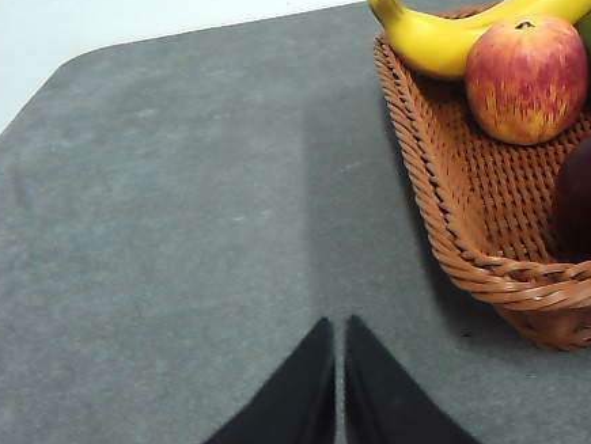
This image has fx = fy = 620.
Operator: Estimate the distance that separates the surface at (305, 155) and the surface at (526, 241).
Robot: roughly 181 mm
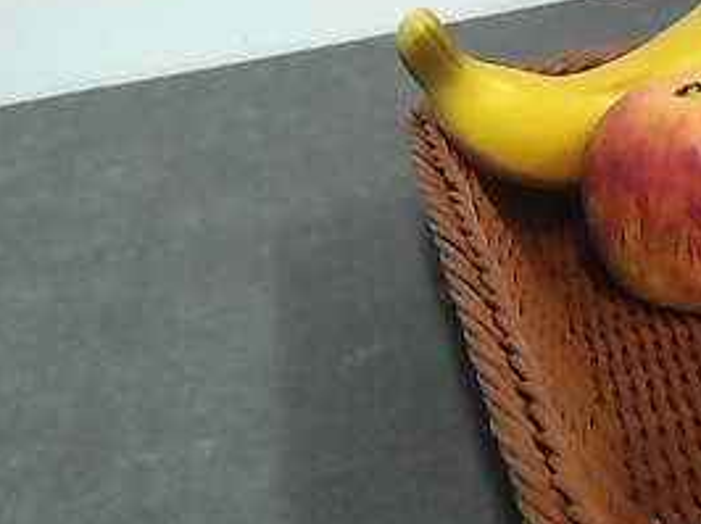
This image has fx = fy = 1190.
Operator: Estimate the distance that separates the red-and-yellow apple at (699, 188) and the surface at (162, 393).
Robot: roughly 191 mm
